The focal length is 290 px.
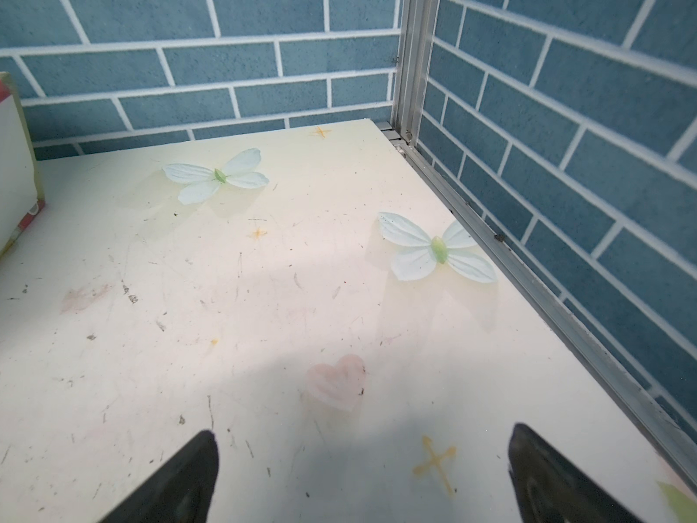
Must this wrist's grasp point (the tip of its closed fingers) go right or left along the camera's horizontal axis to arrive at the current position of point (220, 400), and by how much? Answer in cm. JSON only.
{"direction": "left", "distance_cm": 7.8}

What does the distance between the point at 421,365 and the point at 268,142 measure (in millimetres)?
316

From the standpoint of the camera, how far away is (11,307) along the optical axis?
21.4 centimetres

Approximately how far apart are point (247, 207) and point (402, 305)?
178mm

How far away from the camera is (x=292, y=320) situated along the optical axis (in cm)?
21.0

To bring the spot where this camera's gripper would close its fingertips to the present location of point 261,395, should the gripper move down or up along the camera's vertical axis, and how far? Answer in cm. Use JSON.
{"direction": "down", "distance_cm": 2.2}

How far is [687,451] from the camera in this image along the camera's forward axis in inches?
7.50

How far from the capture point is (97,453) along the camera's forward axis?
0.155 meters

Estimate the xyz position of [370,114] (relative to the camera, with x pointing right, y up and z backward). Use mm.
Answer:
(34, 210, -460)

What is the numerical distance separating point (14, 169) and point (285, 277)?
22.5 centimetres

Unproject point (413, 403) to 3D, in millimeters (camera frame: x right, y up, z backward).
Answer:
(39, -80, -174)

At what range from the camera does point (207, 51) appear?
1.135 feet

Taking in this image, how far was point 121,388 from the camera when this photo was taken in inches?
6.96

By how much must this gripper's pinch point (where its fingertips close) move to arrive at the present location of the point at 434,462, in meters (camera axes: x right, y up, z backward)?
(0.043, -0.047, -0.060)

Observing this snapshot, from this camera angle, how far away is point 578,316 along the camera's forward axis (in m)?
0.272

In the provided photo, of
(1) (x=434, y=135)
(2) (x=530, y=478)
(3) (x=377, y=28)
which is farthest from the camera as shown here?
(1) (x=434, y=135)

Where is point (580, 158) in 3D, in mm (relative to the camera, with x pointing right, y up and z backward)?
(192, 79, -242)

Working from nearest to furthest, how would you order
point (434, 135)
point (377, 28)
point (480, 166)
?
point (480, 166), point (377, 28), point (434, 135)

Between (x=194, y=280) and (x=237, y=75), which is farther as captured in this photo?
(x=237, y=75)

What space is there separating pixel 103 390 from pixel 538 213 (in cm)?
37.4

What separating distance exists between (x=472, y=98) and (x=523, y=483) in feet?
1.206

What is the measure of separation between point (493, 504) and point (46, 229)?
1.278ft

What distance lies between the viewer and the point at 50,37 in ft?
0.984

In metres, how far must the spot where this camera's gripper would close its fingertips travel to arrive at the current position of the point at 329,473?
0.076

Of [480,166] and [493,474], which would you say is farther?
[480,166]

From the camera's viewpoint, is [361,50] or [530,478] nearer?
[530,478]

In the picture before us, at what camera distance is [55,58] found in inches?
12.22
